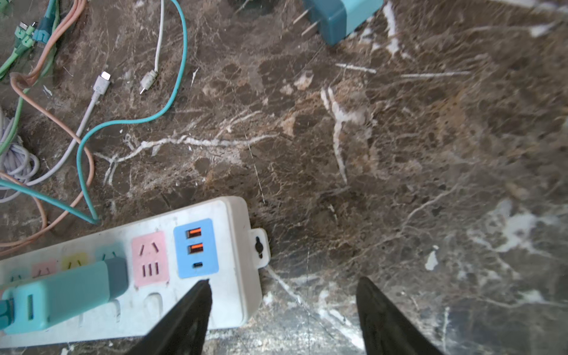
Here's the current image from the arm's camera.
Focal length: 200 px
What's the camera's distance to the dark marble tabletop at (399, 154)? The dark marble tabletop at (399, 154) lies at roughly 13.5cm from the camera.
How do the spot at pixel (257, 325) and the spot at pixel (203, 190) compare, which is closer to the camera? Comparing the spot at pixel (257, 325) and the spot at pixel (203, 190), the smaller distance from the camera belongs to the spot at pixel (257, 325).
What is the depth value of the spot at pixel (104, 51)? The spot at pixel (104, 51) sits 23.7cm from the camera.
